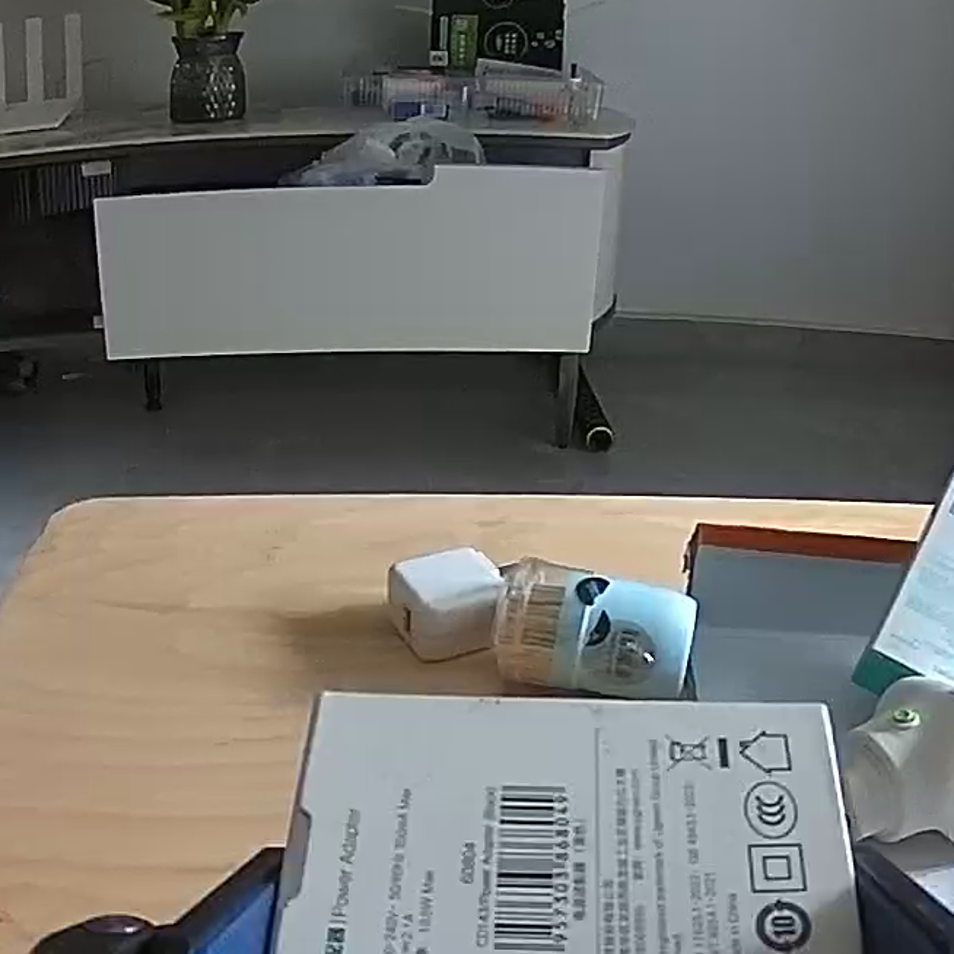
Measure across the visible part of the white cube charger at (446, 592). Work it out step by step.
Physical size ≈ 4.3 cm
Edges: (436, 552), (462, 656)
Size in pixels = √((462 - 436)² + (656 - 552)²) = 107 px
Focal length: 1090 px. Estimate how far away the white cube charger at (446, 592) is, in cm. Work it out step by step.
Depth = focal length · physical size / size in pixels = 1090 · 4.3 / 107 = 43.8 cm
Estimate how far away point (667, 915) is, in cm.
12.2
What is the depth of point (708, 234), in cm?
158.5
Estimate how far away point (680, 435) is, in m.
1.457
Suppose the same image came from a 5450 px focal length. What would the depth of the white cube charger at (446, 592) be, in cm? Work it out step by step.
Depth = focal length · physical size / size in pixels = 5450 · 4.3 / 107 = 219.0 cm
